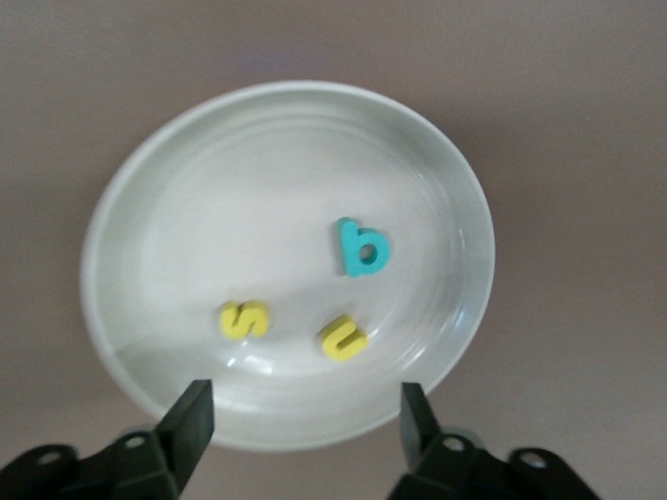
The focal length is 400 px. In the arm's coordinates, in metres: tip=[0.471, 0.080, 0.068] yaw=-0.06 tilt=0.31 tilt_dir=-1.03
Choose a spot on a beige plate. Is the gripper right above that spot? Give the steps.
Beige plate: pixel (137, 188)
Where the gripper would land: (293, 314)
Gap right in the image: about -0.066 m
Gap up in the image: about 0.078 m
Image right, in the arm's axes = (cos(yaw), sin(yaw)) = (cos(-0.06), sin(-0.06)) = (0.998, -0.060)
Image up, in the arm's axes = (-sin(yaw), cos(yaw)) = (0.060, 0.998)
Move = gap right * image right + gap up * image up = -0.066 * (0.998, -0.060) + 0.078 * (0.060, 0.998) = (-0.061, 0.082) m
New position = tip + move = (0.471, 0.080) + (-0.061, 0.082) = (0.410, 0.162) m
Distance to move = sqrt((-0.061)^2 + 0.082^2) = 0.102 m
Lined up (within 0.02 m)? 0.102 >= 0.02, so no
